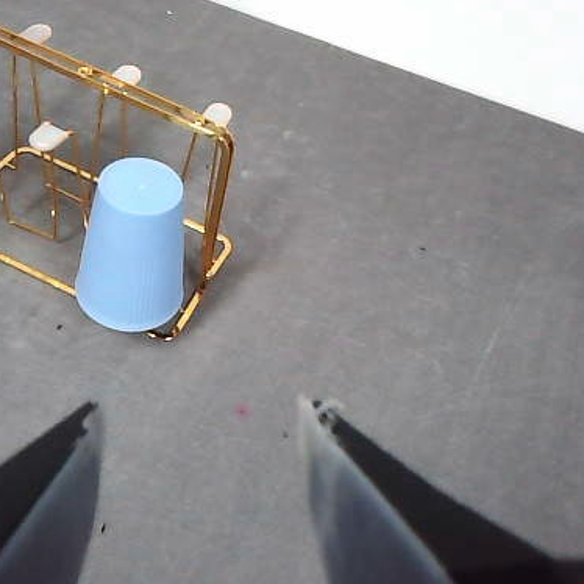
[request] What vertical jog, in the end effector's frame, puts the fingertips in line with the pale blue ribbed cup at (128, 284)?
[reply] 4.1 inches down
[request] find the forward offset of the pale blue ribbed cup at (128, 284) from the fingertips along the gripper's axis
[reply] 13.2 inches
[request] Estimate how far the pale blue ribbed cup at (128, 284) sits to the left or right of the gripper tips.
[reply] 2.3 inches left
